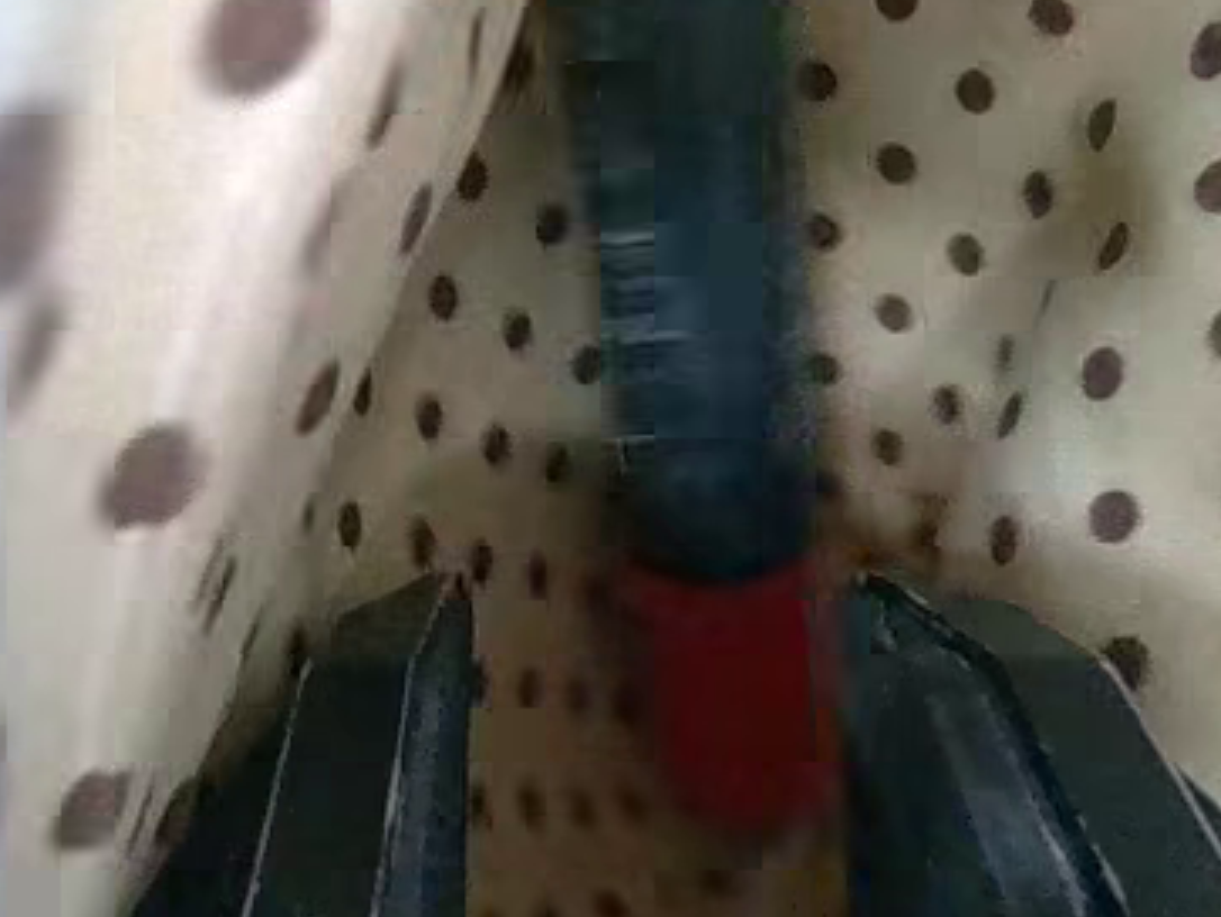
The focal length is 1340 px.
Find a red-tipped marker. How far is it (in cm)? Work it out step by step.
Location: (693, 254)
Edge pixels: (602, 264), (801, 248)
Size in the image = sqrt((801 - 602)^2 + (264 - 248)^2) = 200 px
Real size: about 1.5 cm
Depth = focal length * real size / size in the image = 1340 * 1.5 / 200 = 10.1 cm
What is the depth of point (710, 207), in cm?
9.7
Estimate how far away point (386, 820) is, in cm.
6.7
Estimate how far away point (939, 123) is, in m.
0.10
